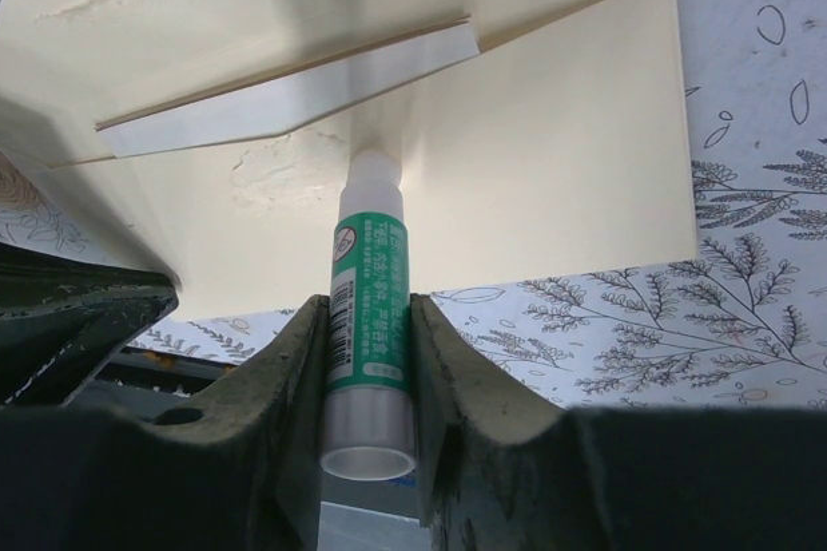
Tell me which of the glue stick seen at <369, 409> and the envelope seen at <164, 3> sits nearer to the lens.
the glue stick
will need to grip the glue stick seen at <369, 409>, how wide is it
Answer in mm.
17 millimeters
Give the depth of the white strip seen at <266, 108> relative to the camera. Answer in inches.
6.9 inches
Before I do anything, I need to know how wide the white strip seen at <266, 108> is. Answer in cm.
1.5 centimeters
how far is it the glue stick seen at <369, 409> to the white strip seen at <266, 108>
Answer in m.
0.101 meters
